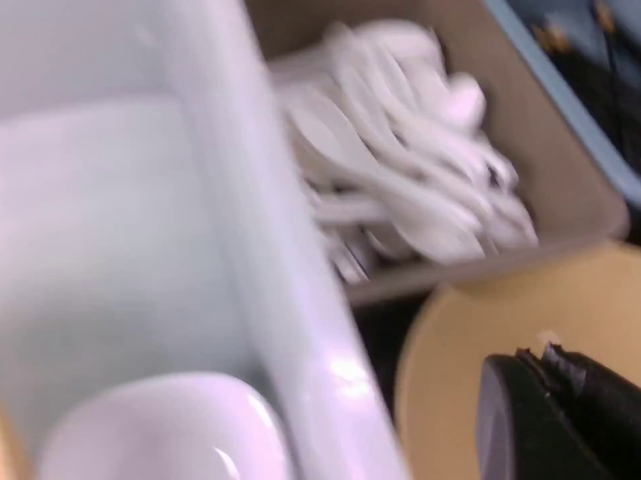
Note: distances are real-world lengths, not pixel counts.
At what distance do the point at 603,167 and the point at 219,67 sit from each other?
9.24 inches

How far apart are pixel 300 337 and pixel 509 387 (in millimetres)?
138

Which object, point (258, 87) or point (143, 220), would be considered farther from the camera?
point (143, 220)

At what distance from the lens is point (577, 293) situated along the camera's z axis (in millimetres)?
414

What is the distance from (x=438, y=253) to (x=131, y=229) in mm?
212

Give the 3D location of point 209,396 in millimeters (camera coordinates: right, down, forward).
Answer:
(-58, 81, 311)

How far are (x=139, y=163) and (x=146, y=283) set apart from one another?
0.321ft

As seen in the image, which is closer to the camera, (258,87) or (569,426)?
(569,426)

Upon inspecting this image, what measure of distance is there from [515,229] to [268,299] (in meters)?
0.206

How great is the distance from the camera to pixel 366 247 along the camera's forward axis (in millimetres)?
401

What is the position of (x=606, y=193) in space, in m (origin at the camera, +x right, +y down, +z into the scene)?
(0.170, -0.027, 0.363)

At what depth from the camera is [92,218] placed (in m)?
0.423

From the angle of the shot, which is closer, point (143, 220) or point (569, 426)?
point (569, 426)

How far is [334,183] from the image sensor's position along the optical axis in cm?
38.6

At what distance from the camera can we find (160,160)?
447mm

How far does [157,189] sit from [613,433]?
0.387 m

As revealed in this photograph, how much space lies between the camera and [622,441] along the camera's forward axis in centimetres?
8.9

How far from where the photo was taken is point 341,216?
0.377 m

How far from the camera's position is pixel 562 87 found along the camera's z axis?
390 mm

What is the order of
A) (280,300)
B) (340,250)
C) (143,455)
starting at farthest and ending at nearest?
(340,250)
(143,455)
(280,300)

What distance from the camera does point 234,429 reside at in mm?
307

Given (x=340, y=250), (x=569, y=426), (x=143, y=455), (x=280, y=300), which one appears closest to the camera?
(x=569, y=426)

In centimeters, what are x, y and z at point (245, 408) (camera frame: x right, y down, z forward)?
(-3.9, 8.7, 30.8)
